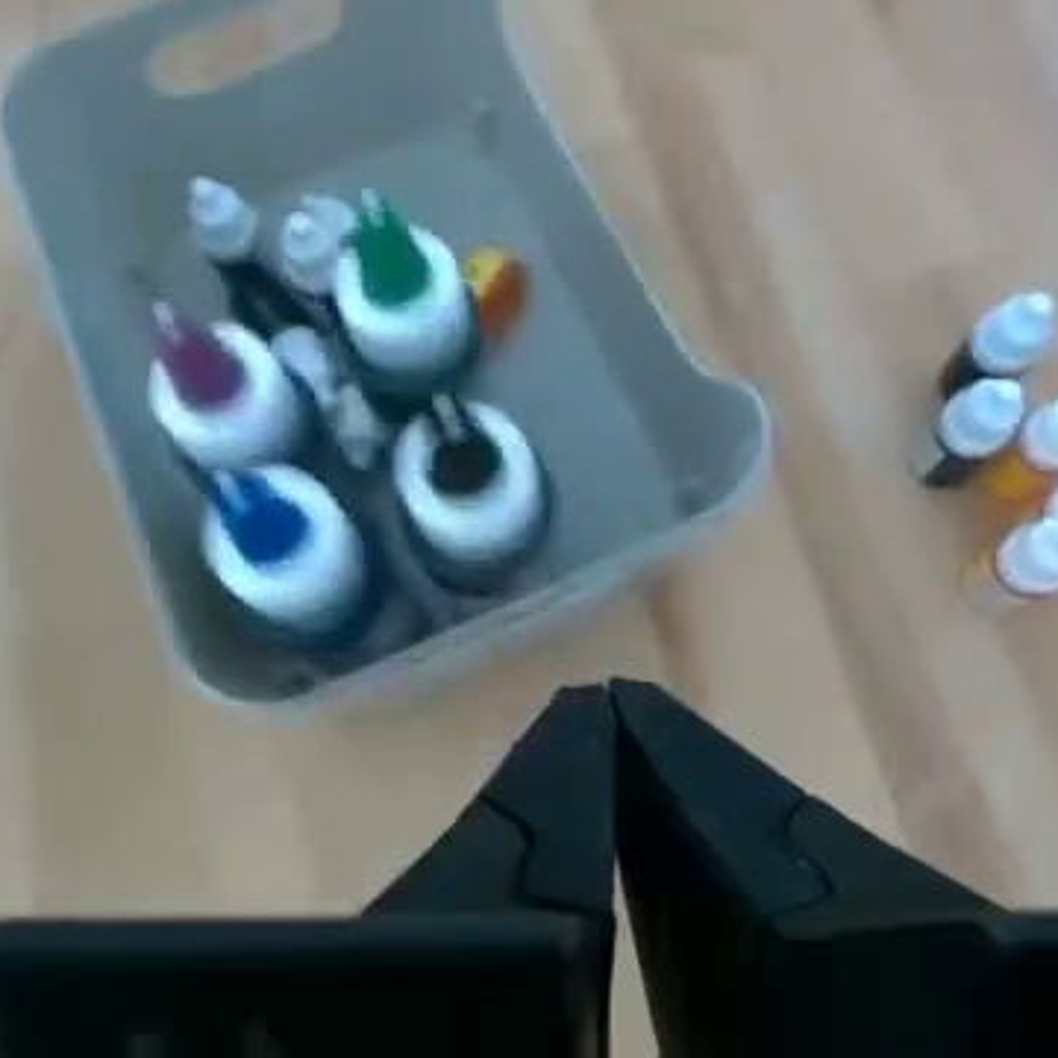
The actual distance between the grey tray at (395, 113) and the white-capped bottle at (977, 424) is close to 8 inches.
